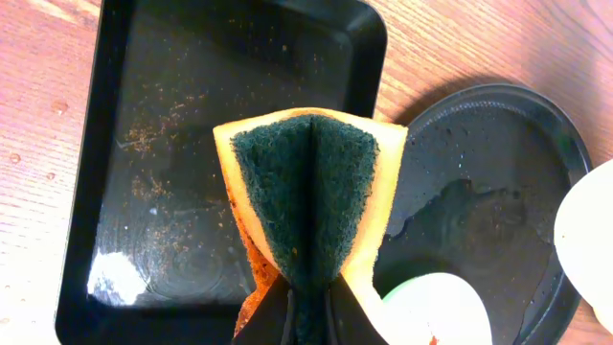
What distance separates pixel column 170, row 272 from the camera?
roughly 23.8 cm
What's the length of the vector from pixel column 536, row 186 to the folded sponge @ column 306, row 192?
roughly 40.1 cm
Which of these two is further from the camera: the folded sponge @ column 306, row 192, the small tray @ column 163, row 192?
the small tray
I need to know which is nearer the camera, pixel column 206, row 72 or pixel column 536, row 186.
pixel column 206, row 72
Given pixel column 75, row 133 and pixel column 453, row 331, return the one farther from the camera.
pixel column 453, row 331
